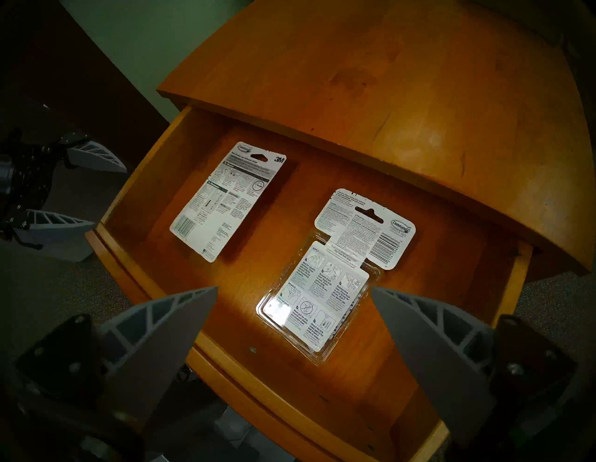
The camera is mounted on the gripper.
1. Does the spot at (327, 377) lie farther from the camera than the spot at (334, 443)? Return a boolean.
true
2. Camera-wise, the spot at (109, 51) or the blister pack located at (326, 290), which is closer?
blister pack located at (326, 290)
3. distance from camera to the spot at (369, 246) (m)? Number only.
0.233
